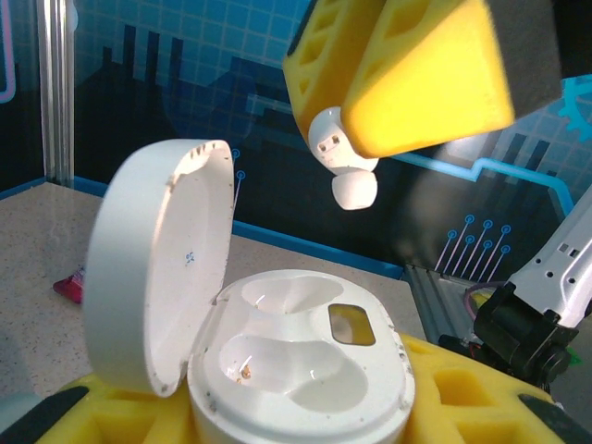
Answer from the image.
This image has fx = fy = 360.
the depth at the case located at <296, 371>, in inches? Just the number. 2.3
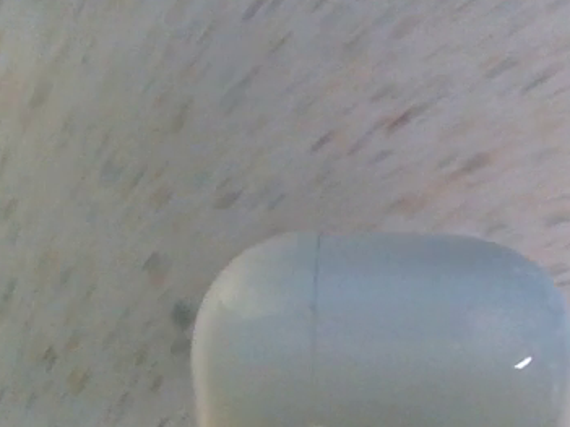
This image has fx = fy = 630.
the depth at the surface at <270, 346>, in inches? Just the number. 2.5
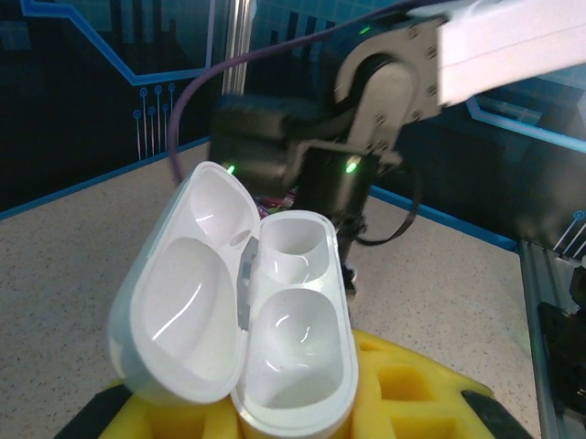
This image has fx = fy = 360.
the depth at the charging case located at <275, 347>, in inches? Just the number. 2.6
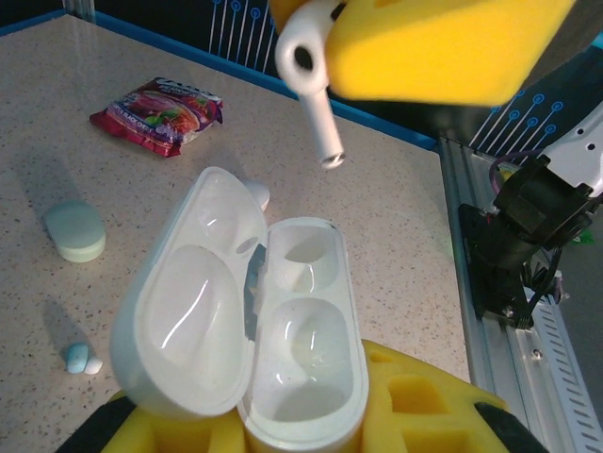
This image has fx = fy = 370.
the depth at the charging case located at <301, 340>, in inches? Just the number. 2.7
